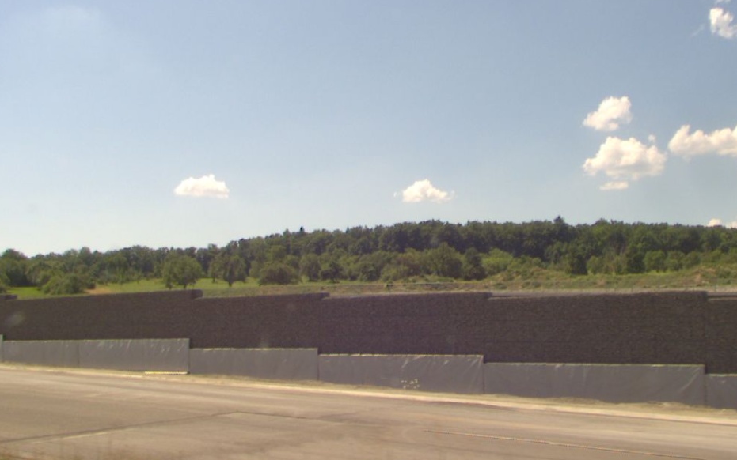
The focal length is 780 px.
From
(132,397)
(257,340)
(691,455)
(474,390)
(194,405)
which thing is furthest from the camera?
(257,340)

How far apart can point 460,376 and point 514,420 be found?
455 inches

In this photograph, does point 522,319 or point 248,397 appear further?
point 522,319

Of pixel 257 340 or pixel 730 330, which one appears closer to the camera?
pixel 730 330

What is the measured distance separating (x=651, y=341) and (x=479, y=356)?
8.06 m

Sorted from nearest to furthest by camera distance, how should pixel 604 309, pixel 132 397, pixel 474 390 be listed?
pixel 132 397
pixel 604 309
pixel 474 390

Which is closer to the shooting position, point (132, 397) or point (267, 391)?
point (132, 397)

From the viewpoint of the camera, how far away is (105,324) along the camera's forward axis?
53.1 m

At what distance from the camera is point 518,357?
36455 mm

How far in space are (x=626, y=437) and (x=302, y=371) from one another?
23.4 metres

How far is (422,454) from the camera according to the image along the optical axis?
62.2ft

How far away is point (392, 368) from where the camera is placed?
39906mm

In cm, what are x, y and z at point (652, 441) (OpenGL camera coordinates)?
(826, -589, -2208)

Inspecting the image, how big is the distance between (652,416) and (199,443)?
17.3 meters

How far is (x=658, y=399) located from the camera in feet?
107

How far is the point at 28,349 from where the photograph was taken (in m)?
57.2

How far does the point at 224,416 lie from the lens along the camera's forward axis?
25.9m

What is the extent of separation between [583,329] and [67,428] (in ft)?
73.9

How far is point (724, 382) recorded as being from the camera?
31.2 metres

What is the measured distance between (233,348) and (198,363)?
10.1ft

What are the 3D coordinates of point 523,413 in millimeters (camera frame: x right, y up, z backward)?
(5776, -6579, -28381)

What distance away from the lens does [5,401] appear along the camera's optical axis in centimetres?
2864

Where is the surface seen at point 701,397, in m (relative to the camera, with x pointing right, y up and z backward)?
(13.80, -6.69, -31.62)
